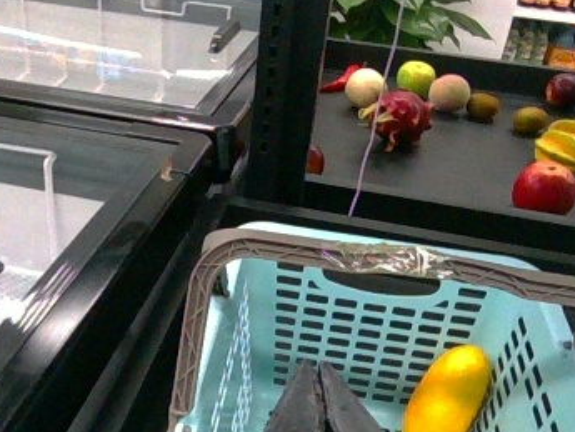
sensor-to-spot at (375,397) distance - 27.2 inches
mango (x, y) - (449,399)
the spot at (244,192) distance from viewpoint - 37.5 inches
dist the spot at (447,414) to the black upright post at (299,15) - 18.9 inches
